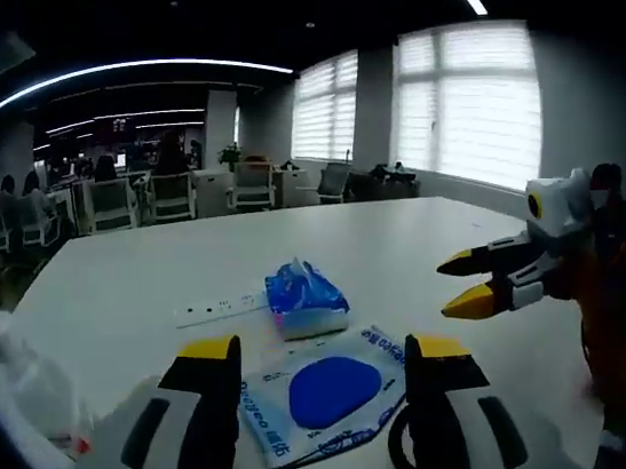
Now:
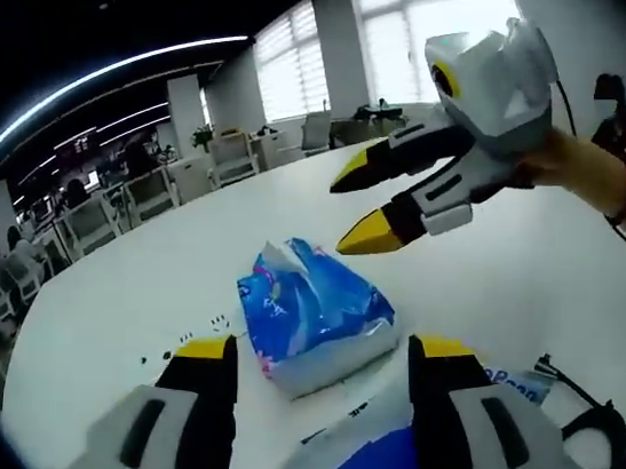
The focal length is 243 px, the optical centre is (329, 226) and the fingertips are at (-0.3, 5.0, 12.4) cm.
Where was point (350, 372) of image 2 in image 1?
[320, 333]
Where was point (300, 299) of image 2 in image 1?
[303, 288]
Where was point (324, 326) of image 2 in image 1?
[313, 301]
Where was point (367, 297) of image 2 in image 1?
[336, 296]
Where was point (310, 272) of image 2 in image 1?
[311, 278]
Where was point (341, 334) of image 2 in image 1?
[321, 305]
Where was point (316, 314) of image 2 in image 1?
[310, 296]
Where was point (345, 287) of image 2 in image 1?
[326, 289]
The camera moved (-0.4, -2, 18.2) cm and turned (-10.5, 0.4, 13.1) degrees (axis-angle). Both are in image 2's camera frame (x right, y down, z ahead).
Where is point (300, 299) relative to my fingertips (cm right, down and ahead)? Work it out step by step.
In image 1: (303, 288)
Lens distortion: small
Without the rotation = (303, 288) rotated by (10.5, -0.4, -13.1) degrees = (311, 247)
Parallax in y = 247 − 299 = -52 px
Pixels from centre = 247 − 226 = 21 px
Depth = (focal length × move down − pixels from centre × move ahead) ÷ parallax = (243 × (-2) − 21 × 18.2) ÷ (-52) = (-486 − 382.2) ÷ (-52) = -868.2 ÷ (-52) = 16.7 cm
Right of the camera ≈ -2.1 cm
Down from the camera ≈ 5.2 cm
Offset = (right, down, depth) − fingertips = (-2.1, 5.2, 16.7) − (-0.3, 5.0, 12.4) = (-1.8, 0.2, 4.3) cm
Would closing now pinch that exact spot? no
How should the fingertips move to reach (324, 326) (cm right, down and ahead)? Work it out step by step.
In image 1: (313, 301)
Lens distortion: small
Without the rotation = (313, 301) rotated by (10.5, -0.4, -13.1) degrees = (324, 256)
Parallax in y = 256 − 326 = -70 px
Pixels from centre = 256 − 226 = 30 px
Depth = (focal length × move down − pixels from centre × move ahead) ÷ parallax = (243 × (-2) − 30 × 18.2) ÷ (-70) = (-486 − 546) ÷ (-70) = -1032 ÷ (-70) = 14.7 cm
Right of the camera ≈ -0.3 cm
Down from the camera ≈ 6.5 cm
Offset = (right, down, depth) − fingertips = (-0.3, 6.5, 14.7) − (-0.3, 5.0, 12.4) = (0.0, 1.5, 2.3) cm
Would closing now pinch that exact spot? no
